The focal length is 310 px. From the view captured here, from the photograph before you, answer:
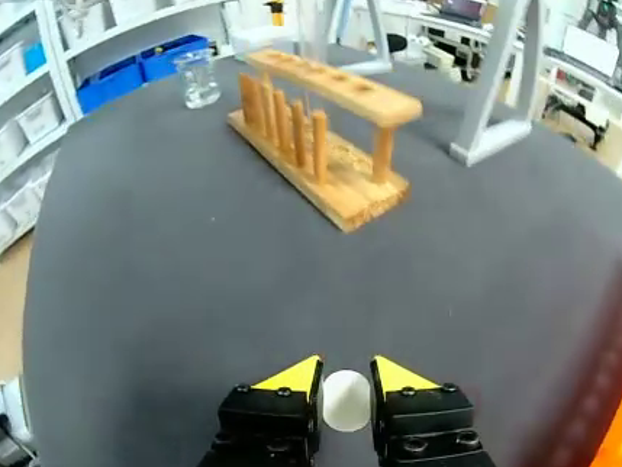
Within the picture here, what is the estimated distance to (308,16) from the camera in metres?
0.202

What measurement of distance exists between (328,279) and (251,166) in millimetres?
156

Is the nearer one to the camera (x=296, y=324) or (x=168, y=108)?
(x=296, y=324)

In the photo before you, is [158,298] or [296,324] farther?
[158,298]

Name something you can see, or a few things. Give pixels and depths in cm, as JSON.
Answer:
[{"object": "small round white stopper", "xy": [345, 402], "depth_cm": 9.4}]

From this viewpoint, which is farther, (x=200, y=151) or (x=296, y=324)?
(x=200, y=151)

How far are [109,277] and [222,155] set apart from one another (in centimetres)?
17.4

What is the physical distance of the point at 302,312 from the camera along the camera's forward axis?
184mm

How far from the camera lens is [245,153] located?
1.038ft

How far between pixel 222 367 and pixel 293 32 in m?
0.658

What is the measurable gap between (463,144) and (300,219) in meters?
0.181

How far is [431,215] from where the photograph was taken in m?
0.231

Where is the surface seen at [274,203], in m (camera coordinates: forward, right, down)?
(0.255, -0.031, -0.025)

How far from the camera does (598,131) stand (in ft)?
5.612

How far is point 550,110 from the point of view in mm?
2234

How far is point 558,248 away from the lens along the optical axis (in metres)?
0.194

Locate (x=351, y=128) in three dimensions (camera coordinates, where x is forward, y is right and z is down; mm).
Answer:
(337, 45, -122)

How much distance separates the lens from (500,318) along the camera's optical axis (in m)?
0.163
